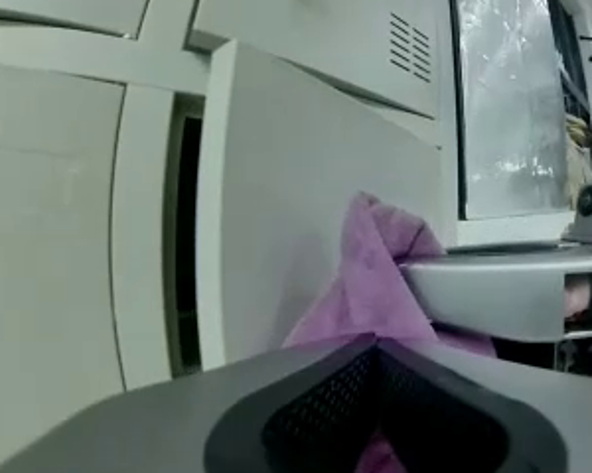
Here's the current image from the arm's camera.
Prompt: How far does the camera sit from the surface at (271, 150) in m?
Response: About 0.130 meters from the camera.

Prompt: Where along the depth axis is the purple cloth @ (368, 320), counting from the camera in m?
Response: The camera is 0.108 meters from the purple cloth @ (368, 320).

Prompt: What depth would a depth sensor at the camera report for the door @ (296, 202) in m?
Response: Depth: 0.144 meters.

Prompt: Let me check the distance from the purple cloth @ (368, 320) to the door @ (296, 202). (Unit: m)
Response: 0.065 meters or so.

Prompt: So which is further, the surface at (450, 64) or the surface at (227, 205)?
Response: The surface at (450, 64) is more distant.

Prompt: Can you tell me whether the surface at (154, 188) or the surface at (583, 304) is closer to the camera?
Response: The nearer one is the surface at (583, 304).

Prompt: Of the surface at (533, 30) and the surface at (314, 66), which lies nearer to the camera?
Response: I'd say the surface at (314, 66).

